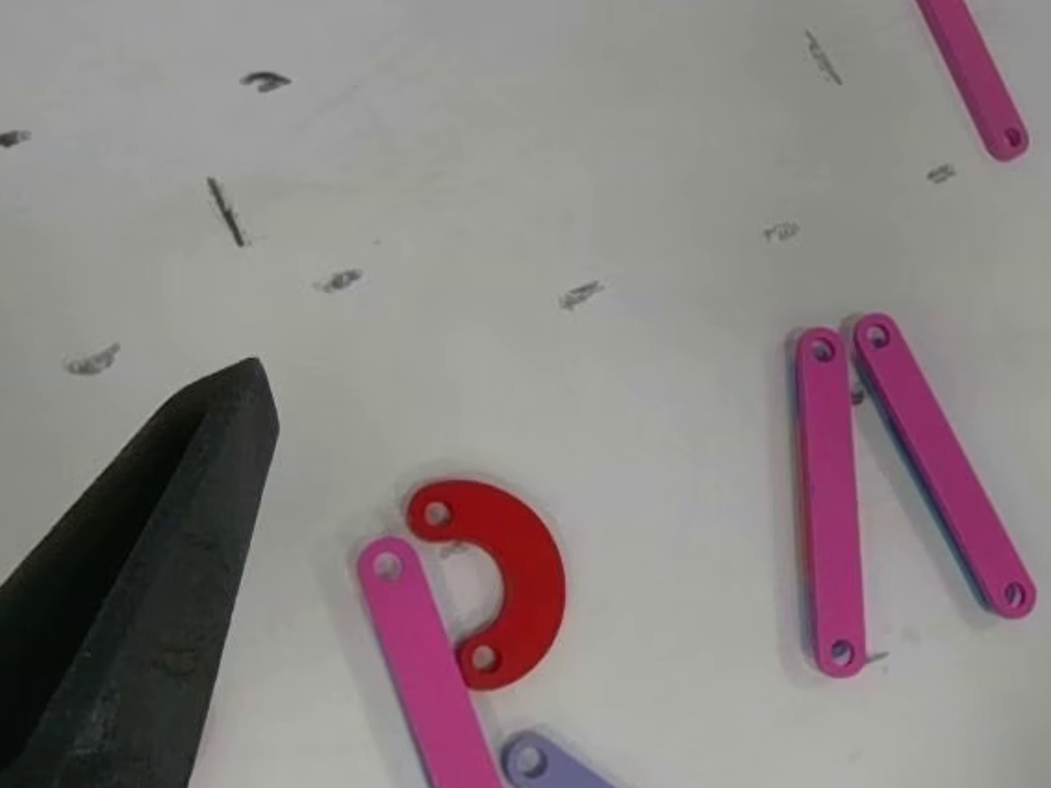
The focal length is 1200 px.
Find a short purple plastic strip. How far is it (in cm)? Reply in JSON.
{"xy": [898, 384], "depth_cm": 46.1}
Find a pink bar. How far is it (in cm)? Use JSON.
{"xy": [823, 360], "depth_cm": 45.5}
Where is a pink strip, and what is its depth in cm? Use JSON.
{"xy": [395, 588], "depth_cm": 38.2}
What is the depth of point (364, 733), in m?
0.382
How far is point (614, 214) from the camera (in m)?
0.449
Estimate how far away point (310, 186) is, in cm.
41.3
